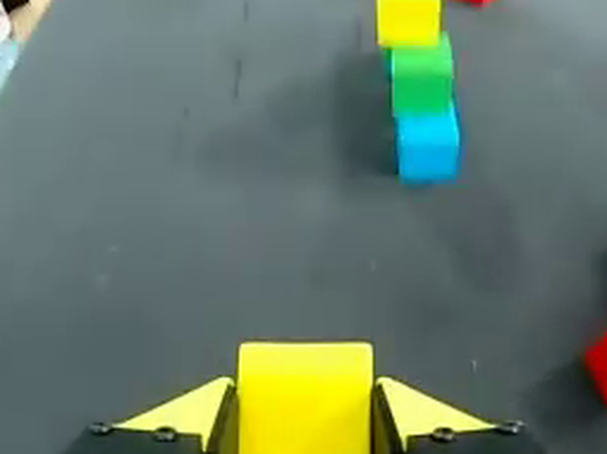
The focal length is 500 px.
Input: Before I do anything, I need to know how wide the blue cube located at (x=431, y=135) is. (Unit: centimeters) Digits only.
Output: 3.2
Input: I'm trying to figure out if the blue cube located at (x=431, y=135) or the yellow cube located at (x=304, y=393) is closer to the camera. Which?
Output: yellow cube
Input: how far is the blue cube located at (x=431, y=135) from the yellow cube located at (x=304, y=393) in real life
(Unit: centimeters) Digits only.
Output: 16.7
